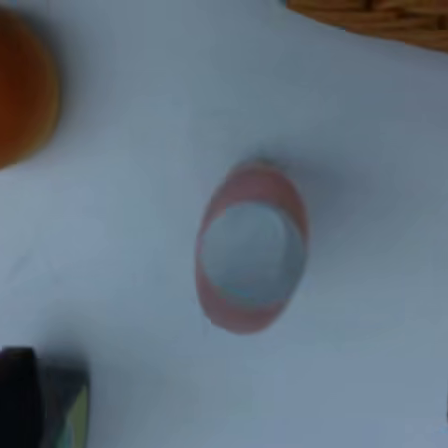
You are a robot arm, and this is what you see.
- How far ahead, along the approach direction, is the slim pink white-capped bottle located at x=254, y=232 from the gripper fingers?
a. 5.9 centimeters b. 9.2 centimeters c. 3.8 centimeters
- a.
